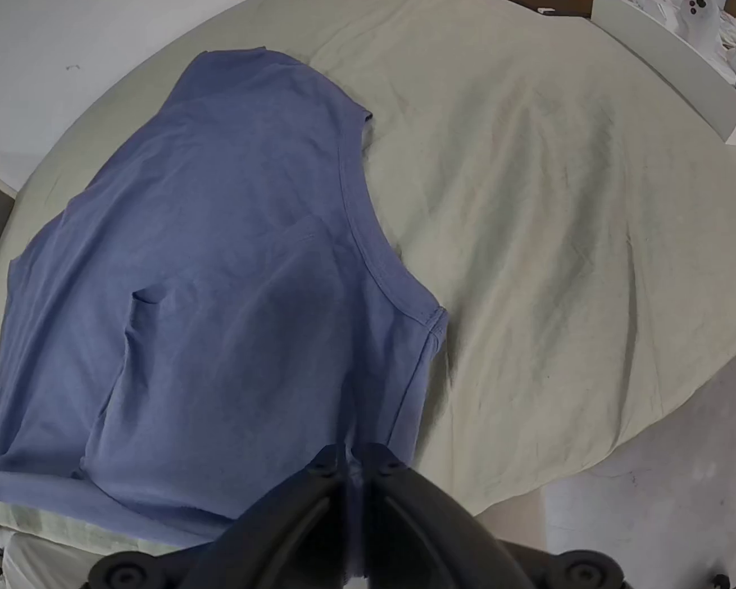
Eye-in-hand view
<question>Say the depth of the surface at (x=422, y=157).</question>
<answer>I'd estimate 21.5 cm.</answer>
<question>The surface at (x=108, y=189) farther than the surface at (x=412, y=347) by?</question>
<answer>Estimated 12.8 cm.</answer>
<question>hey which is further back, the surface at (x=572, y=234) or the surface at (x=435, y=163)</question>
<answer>The surface at (x=435, y=163) is further away.</answer>
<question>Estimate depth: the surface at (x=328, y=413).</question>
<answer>Maybe 14.7 cm.</answer>
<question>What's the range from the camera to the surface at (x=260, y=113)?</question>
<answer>Its depth is about 26.3 cm.</answer>
